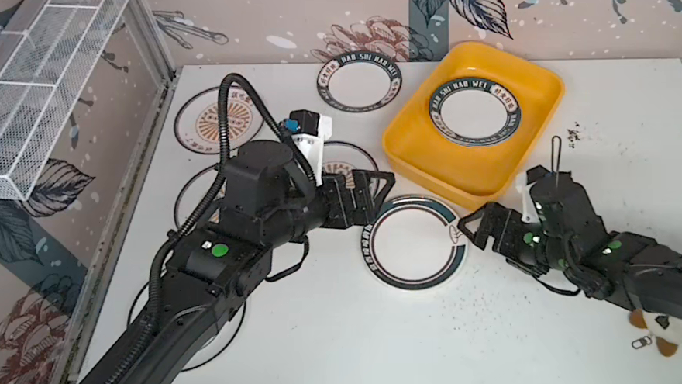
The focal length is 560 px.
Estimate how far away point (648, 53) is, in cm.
124.1
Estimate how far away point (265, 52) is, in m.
1.236
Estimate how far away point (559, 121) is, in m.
1.111
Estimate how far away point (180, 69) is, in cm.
124.7
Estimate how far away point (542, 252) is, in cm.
74.3
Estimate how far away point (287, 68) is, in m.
1.252
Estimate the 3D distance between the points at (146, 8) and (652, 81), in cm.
106.1
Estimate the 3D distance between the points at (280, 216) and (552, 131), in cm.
65.1
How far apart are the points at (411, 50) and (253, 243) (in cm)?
72.6
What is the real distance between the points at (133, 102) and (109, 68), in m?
0.119
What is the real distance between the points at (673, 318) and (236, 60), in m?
0.988
